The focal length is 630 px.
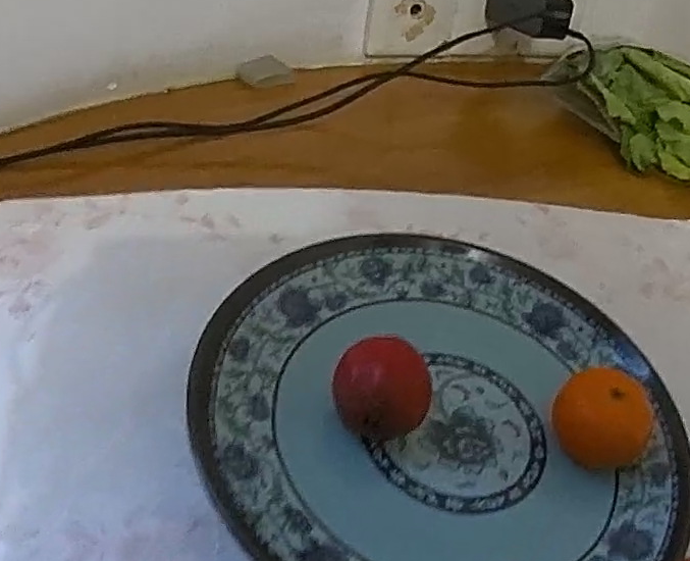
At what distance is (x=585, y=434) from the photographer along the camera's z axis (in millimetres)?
188

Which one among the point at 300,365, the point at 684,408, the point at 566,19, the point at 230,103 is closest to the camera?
the point at 300,365

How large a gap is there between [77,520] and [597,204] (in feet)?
1.142

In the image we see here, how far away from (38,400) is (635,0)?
2.405 ft

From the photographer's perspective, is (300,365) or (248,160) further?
(248,160)

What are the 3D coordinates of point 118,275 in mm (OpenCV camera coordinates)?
(-95, -5, 253)

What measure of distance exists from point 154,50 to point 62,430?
301 mm

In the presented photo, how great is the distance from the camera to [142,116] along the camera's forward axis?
0.384 metres

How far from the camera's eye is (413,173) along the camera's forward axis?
0.365 metres

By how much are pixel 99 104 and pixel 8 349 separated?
0.239 metres

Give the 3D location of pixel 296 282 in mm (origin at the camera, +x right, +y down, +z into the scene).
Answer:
(-18, 0, 236)

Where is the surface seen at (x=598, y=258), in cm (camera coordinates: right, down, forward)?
(13.6, -1.7, 31.9)

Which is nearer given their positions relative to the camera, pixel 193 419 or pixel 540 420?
pixel 193 419

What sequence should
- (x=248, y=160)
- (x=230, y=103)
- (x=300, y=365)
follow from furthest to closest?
(x=230, y=103) → (x=248, y=160) → (x=300, y=365)

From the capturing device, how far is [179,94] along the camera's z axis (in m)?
0.415

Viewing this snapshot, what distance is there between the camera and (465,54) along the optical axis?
54.3cm

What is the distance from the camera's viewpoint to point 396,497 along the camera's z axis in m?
0.182

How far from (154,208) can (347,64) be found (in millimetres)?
258

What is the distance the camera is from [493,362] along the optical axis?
0.767ft

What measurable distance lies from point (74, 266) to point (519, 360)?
0.189 m

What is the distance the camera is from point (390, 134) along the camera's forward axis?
0.402 m

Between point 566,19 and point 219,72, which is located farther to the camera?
point 566,19

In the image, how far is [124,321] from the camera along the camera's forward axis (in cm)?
23.1
